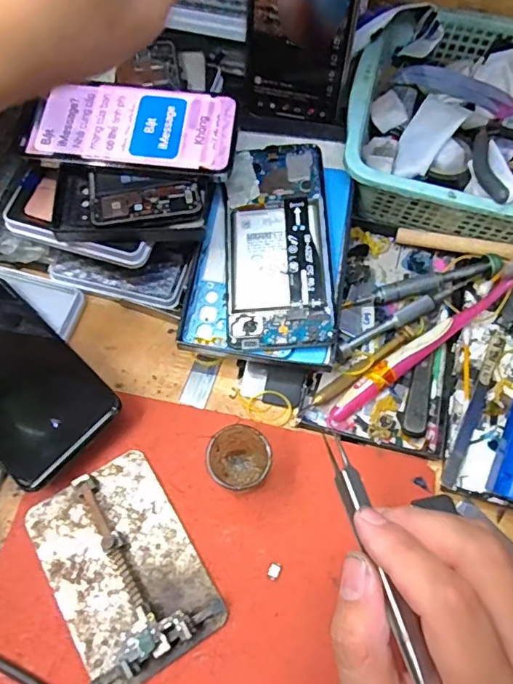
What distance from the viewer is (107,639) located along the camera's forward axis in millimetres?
288

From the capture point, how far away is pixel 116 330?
0.379 metres

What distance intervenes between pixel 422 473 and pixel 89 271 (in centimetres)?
27.5

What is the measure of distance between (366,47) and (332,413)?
27.9cm

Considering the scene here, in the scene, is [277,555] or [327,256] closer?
[277,555]

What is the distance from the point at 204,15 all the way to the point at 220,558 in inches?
14.63

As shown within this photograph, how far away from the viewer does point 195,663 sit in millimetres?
287

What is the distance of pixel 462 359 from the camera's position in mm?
367

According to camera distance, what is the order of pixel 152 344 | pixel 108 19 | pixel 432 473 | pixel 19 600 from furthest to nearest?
pixel 152 344 → pixel 432 473 → pixel 19 600 → pixel 108 19

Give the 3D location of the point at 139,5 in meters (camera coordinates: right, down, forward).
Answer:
(-0.042, -0.121, 0.183)

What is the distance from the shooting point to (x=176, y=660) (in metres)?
0.287

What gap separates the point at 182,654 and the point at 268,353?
0.183 meters

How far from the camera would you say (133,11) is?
182mm

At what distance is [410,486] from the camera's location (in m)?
0.327

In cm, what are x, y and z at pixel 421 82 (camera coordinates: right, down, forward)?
(13.1, -20.6, 40.4)

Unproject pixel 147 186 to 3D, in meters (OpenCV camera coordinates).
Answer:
(-0.072, -0.102, 0.337)

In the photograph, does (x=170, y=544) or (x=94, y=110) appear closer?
(x=170, y=544)

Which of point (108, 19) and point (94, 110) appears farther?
point (94, 110)

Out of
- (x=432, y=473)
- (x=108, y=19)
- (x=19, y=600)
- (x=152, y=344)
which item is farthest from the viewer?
(x=152, y=344)

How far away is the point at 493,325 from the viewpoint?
0.381 metres

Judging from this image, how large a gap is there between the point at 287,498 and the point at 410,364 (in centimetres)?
12.3

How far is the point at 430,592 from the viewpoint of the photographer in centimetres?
17.9

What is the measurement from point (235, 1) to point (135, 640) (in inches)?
16.29
